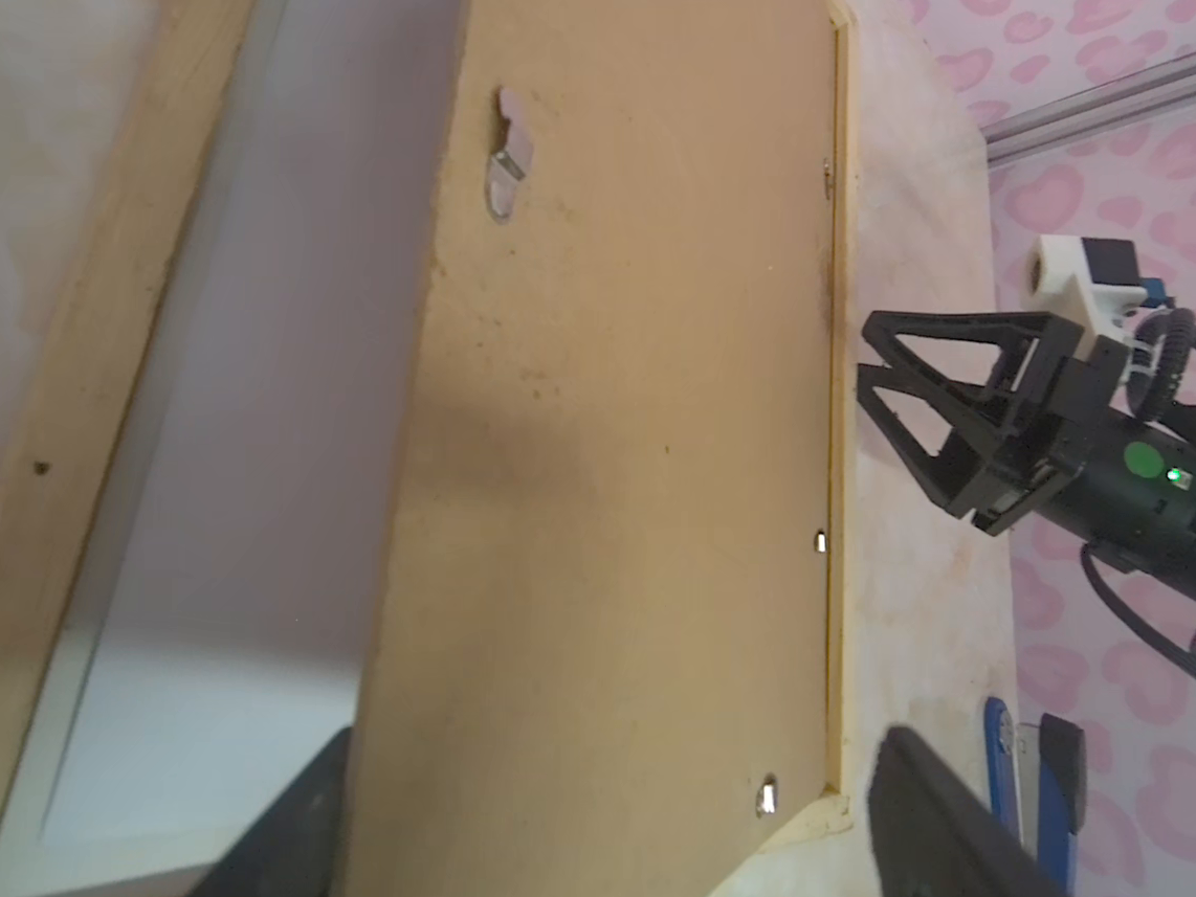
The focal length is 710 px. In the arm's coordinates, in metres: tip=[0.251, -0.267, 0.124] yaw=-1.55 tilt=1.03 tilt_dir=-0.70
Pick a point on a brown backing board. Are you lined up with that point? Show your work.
Brown backing board: pixel (595, 685)
Going straight down, the gripper lands at: (532, 753)
Error right in the image ≈ 0.019 m
Error up in the image ≈ 0.006 m
Image right, in the arm's axes = (cos(yaw), sin(yaw)) = (cos(-1.55), sin(-1.55)) = (0.021, -1.000)
Image up, in the arm's axes = (-sin(yaw), cos(yaw)) = (1.000, 0.021)
Move = error right × image right + error up × image up = 0.019 × (0.021, -1.000) + 0.006 × (1.000, 0.021) = (0.006, -0.019) m
New position = tip + move = (0.251, -0.267) + (0.006, -0.019) = (0.257, -0.286) m
Length of the move = √(0.006² + (-0.019)²) = 0.01992 m
Lined up (within 0.02 m)? 0.01992 < 0.02, so yes
